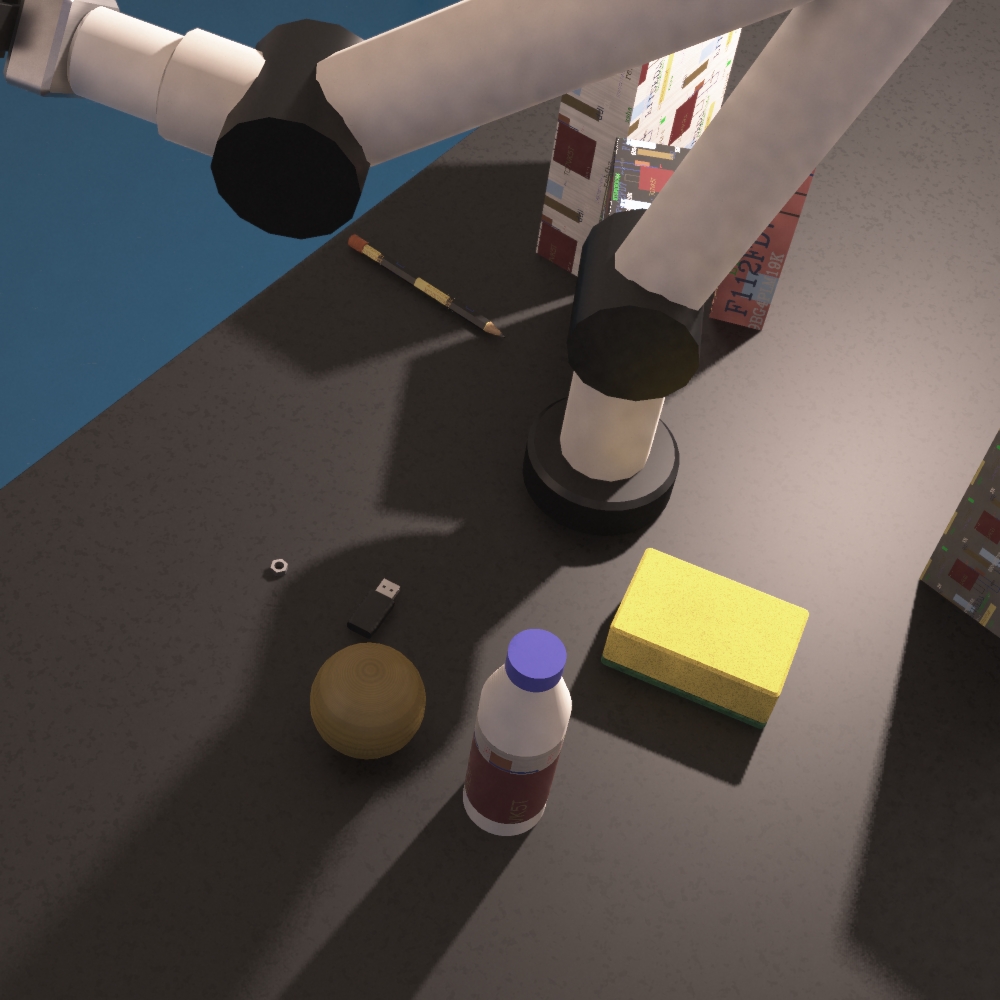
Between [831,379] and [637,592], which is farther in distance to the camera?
[831,379]

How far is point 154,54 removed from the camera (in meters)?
0.81

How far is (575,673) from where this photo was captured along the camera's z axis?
977 millimetres

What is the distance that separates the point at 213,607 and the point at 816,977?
0.42m

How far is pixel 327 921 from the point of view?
86.1 cm

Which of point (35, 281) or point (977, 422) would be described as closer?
point (977, 422)

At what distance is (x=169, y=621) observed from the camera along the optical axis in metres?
0.97

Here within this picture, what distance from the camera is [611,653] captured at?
97.1cm

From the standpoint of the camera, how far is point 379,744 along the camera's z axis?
0.89 meters

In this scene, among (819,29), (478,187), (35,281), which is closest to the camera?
(819,29)

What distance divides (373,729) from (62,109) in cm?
166.7

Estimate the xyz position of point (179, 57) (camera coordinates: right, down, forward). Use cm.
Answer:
(-16.4, -22.7, 80.9)

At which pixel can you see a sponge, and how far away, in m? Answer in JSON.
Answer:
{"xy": [705, 637], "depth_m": 0.956}

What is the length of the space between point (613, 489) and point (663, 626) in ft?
0.37

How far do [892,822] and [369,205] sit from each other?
4.883 ft

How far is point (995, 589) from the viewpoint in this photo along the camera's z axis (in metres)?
1.01

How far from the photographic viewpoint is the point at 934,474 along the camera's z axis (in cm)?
111.3

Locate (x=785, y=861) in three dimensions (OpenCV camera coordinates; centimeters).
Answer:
(16.5, 20.9, 91.2)

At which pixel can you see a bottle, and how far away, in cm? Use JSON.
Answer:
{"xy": [518, 736], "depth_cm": 81.9}
